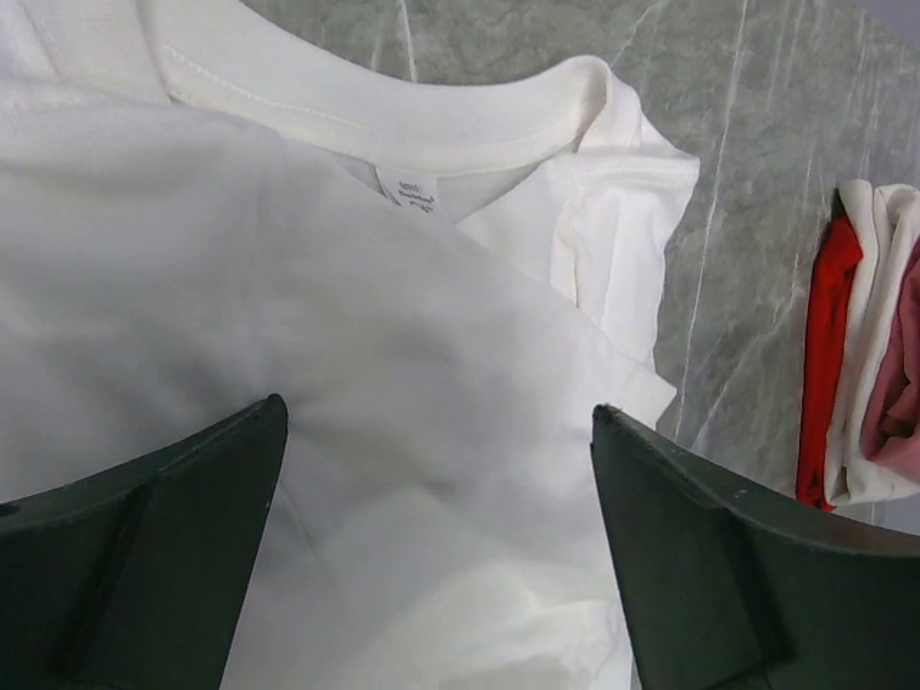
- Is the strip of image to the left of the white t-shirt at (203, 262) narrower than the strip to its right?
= yes
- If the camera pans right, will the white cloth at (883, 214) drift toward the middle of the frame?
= yes
